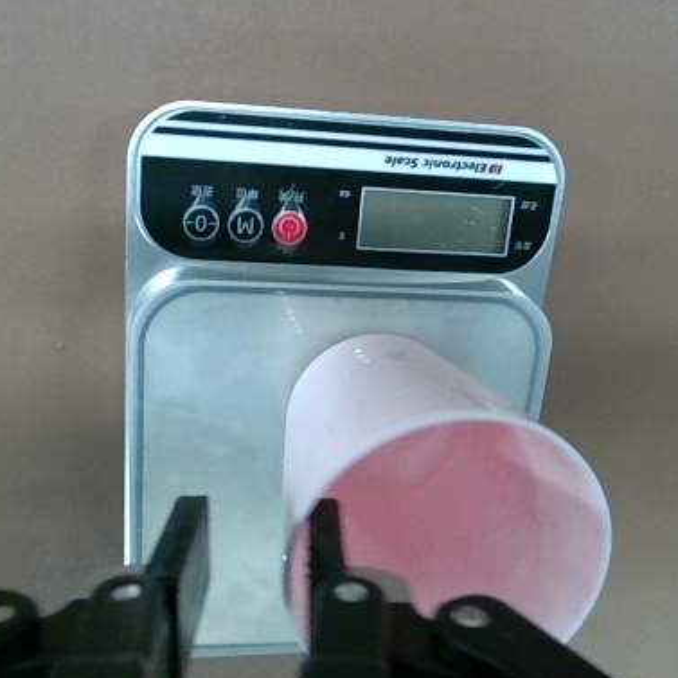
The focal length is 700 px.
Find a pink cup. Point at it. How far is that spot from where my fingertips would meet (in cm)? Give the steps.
Where the fingertips would meet: pixel (256, 541), depth ≈ 16.4 cm
Pink cup: pixel (464, 499), depth ≈ 22.5 cm
Forward = object depth - fingertip depth = 22.5 - 16.4 = 6.1 cm
Right of the fingertips ≈ 6.3 cm
Down from the fingertips ≈ 0.9 cm
Total distance = sqrt(forward^2 + right^2 + down^2) = sqrt(6.1^2 + 6.3^2 + 0.9^2) = 8.8 cm
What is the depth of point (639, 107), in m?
0.26
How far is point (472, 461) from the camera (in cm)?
23.0
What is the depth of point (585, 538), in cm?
17.7
